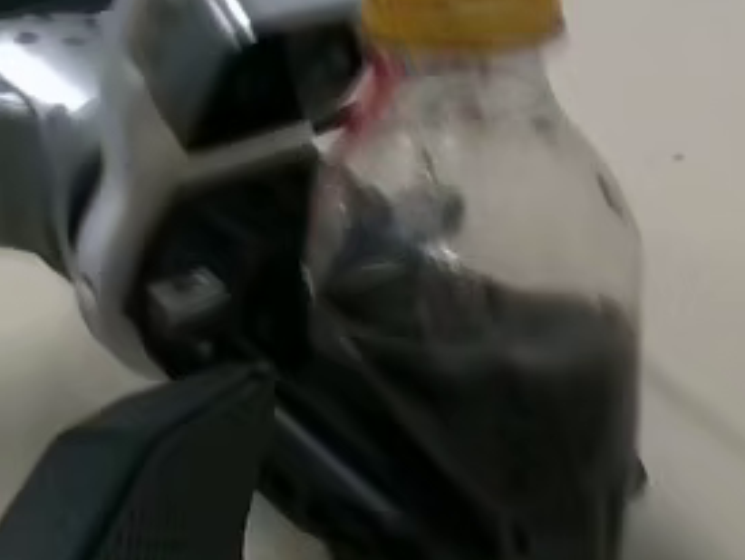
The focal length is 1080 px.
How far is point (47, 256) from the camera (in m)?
0.26
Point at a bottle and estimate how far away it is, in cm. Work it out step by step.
Location: (471, 240)
Opposite edges: (314, 311), (640, 311)
Size in pixels = 640 − 314 = 326 px
True size ≈ 5.4 cm
Distance = focal length × true size / size in pixels = 1080 × 5.4 / 326 = 17.9 cm
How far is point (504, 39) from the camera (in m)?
0.15
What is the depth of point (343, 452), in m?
0.20
